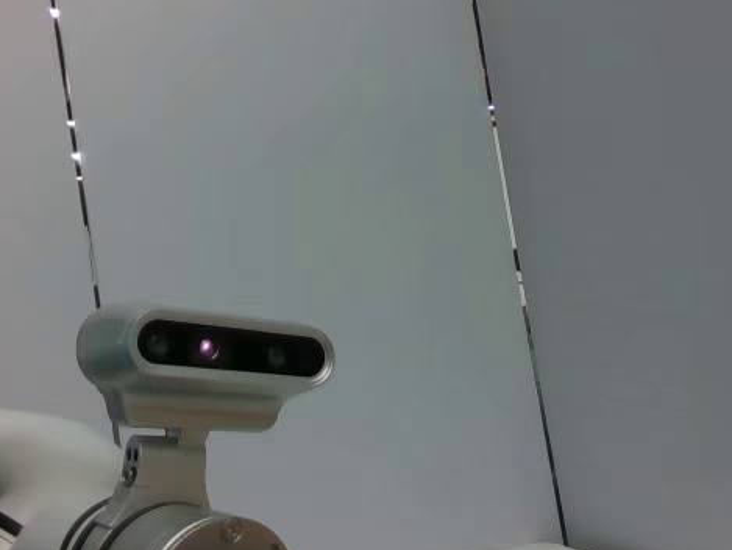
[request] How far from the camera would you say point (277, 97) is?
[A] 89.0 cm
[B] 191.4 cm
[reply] A
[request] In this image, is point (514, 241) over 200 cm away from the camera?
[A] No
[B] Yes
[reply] A
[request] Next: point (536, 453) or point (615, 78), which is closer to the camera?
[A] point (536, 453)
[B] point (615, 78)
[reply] B
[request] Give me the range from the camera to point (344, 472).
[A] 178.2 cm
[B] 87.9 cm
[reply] B
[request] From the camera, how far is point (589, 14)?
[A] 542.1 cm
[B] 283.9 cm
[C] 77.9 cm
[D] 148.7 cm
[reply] C
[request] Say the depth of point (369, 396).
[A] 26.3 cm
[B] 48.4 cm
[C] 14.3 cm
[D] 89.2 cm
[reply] D
